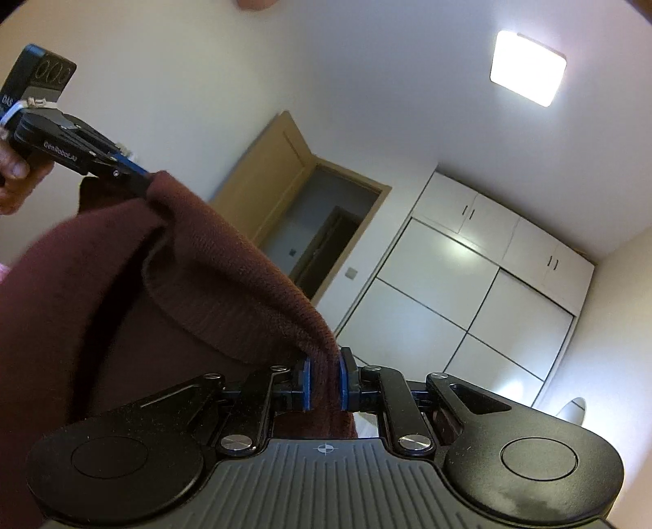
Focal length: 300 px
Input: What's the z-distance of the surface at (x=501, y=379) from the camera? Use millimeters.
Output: It's roughly 1687 mm from the lens.
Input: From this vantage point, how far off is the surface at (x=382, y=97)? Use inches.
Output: Roughly 79.0 in.
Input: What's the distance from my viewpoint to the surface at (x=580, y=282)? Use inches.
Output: Looks like 68.6 in.
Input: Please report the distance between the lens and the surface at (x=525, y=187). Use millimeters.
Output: I'd say 1870 mm.
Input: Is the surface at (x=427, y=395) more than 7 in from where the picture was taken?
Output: no
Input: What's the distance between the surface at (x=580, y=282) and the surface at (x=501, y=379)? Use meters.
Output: It comes to 1.009 m.
